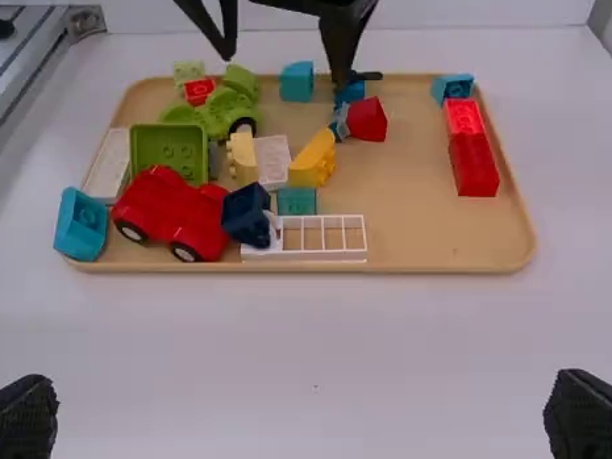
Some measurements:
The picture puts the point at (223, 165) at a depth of 48 centimetres.
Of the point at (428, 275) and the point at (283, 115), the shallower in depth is the point at (428, 275).
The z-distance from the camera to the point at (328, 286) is 39 centimetres.
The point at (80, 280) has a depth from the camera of 40 centimetres.
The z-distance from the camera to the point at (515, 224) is 42 centimetres.
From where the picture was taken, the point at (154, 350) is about 36 centimetres away.
